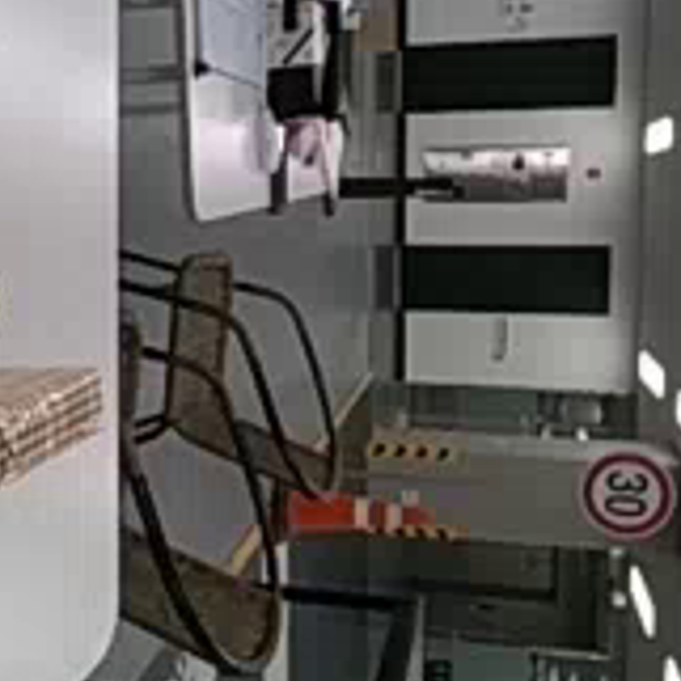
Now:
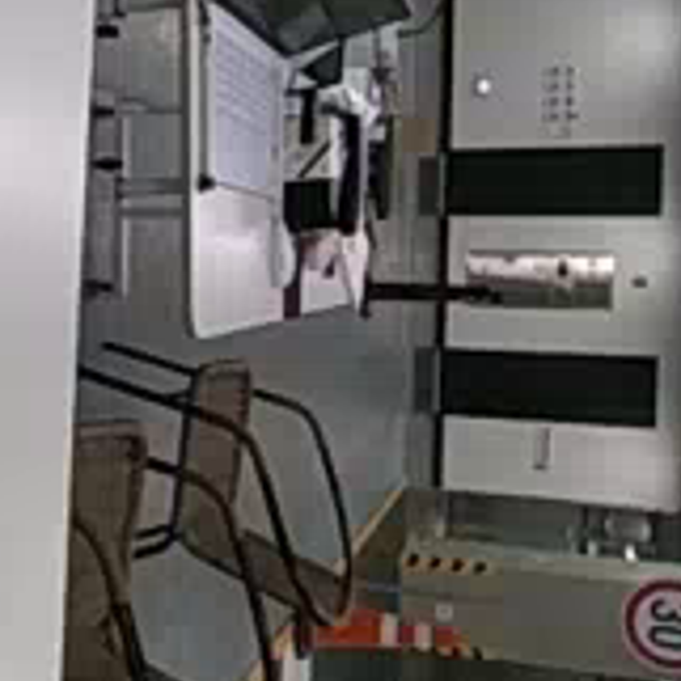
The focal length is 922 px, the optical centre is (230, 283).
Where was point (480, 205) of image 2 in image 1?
[436, 100]
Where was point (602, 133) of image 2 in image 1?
[556, 24]
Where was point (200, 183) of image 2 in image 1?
[196, 69]
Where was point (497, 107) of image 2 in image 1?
[451, 1]
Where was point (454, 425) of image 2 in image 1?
[415, 319]
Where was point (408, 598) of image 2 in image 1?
[375, 484]
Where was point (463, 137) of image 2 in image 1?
[419, 32]
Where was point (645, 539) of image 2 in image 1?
[596, 421]
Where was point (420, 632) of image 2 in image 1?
[391, 512]
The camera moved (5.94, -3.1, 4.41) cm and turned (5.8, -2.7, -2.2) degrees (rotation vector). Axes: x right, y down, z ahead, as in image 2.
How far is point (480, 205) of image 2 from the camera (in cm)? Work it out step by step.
Match in image 1: (436, 100)
Lens distortion: small
Without the rotation = (436, 100) rotated by (-5.8, 2.7, 2.2) degrees = (484, 203)
Shift in x = 484 - 480 = 4 px, too small to triangulate
Depth: about 917.8 cm
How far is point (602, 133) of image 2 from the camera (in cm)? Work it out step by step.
Match in image 1: (556, 24)
Lens distortion: small
Without the rotation = (556, 24) rotated by (-5.8, 2.7, 2.2) degrees = (606, 132)
Shift in x = 606 - 602 = 4 px, too small to triangulate
Depth: about 884.6 cm
